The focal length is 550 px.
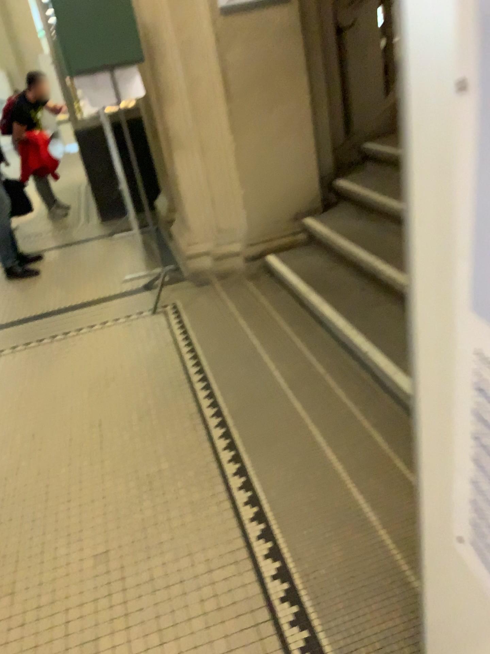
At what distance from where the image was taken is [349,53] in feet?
12.4

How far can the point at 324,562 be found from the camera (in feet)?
5.40

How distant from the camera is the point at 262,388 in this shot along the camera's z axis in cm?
253

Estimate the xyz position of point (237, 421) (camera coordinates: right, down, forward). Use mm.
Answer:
(-37, 411, 2340)

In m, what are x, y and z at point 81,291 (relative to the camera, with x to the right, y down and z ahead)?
(-1.24, -0.25, 4.12)

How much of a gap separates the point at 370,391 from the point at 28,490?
1.47m

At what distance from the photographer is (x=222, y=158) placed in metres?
3.57

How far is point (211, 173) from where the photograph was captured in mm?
3637

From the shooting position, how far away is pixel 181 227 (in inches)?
152

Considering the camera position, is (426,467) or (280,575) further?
(280,575)

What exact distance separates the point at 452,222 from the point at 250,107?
2963 mm

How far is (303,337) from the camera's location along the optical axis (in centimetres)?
288

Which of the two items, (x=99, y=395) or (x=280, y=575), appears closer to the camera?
(x=280, y=575)

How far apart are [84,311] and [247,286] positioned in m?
1.14

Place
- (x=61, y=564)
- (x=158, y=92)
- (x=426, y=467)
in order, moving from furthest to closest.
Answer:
(x=158, y=92) > (x=61, y=564) > (x=426, y=467)

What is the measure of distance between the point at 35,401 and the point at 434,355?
7.96 feet

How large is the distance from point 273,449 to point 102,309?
2023 millimetres

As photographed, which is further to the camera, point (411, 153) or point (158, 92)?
point (158, 92)

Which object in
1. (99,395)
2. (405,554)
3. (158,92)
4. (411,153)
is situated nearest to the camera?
(411,153)

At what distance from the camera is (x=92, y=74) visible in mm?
3084

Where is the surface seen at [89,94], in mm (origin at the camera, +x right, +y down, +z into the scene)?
(-897, -1320, 3141)

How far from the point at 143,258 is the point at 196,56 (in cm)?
153

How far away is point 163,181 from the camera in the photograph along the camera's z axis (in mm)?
3852
